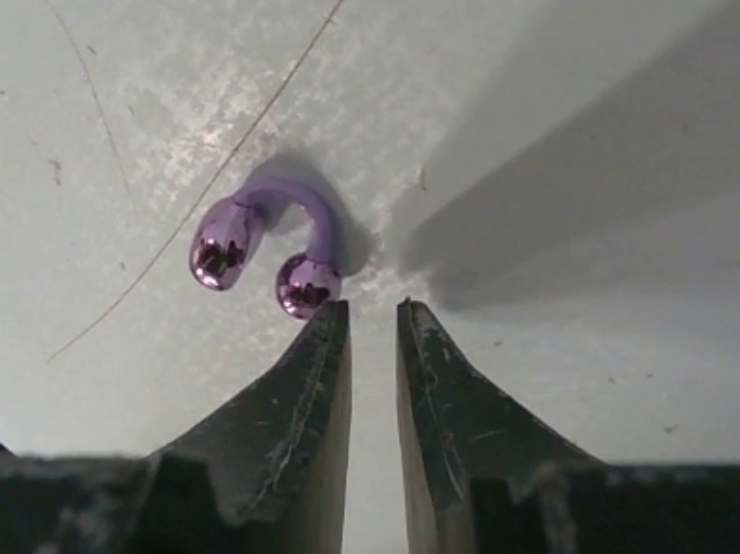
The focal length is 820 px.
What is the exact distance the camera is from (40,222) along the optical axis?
0.665 feet

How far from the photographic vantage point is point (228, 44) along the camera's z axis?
5.31 inches

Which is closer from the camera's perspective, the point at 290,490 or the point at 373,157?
the point at 290,490

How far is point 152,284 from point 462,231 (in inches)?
3.54

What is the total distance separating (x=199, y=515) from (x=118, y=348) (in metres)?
0.20

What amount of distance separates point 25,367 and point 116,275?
0.09m

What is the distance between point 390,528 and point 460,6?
0.15m

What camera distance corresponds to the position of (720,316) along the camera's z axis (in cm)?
12.4

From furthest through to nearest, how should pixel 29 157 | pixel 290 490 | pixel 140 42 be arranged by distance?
pixel 29 157
pixel 140 42
pixel 290 490

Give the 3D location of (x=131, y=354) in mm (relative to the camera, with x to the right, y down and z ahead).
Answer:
(-65, 21, 224)

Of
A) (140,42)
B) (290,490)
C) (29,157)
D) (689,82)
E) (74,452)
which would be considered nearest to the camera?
(290,490)

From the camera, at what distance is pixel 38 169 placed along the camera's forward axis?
7.40 inches

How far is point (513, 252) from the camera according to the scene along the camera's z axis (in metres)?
0.14

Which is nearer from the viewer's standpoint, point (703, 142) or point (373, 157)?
point (703, 142)

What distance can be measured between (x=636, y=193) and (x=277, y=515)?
8.7 centimetres

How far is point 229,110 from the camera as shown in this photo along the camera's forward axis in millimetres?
145

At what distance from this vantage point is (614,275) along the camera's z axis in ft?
0.42

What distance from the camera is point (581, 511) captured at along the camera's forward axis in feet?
0.11

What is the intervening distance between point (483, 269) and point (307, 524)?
8.5 centimetres

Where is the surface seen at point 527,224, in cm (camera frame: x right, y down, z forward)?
(2.5, -0.9, 13.0)

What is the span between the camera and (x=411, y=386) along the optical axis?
0.355ft

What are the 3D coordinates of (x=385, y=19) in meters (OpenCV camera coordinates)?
(0.002, -0.038, 0.117)

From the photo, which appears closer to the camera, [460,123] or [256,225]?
[460,123]
